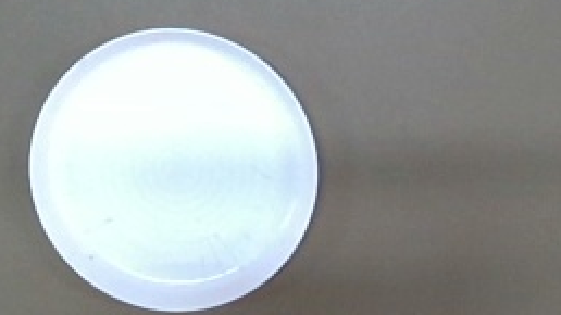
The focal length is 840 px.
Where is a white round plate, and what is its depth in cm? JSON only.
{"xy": [172, 168], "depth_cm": 55.3}
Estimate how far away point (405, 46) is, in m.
0.541
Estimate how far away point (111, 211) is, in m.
0.559
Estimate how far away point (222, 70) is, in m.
0.536
